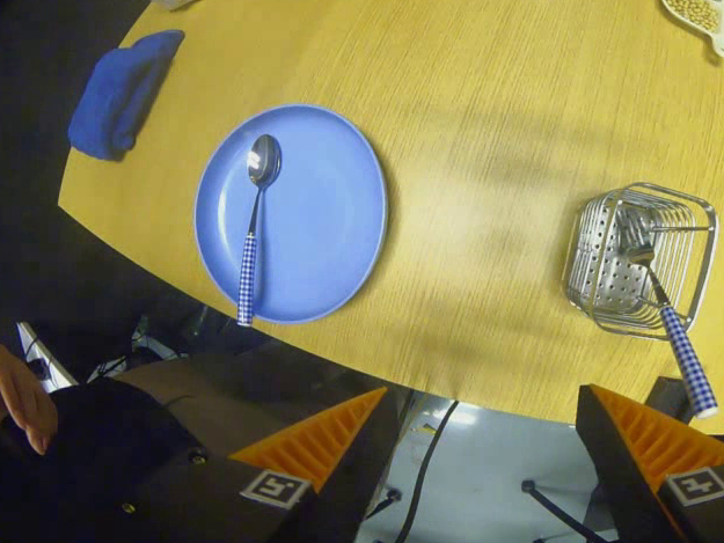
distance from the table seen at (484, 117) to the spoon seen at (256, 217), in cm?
About 22.8 cm.
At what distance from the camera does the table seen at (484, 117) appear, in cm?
About 28.6 cm.
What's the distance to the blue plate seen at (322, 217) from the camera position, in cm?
About 33.7 cm.
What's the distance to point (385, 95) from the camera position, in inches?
About 12.3 in.
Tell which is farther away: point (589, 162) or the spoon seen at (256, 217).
The spoon seen at (256, 217).
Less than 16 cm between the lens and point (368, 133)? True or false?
False.
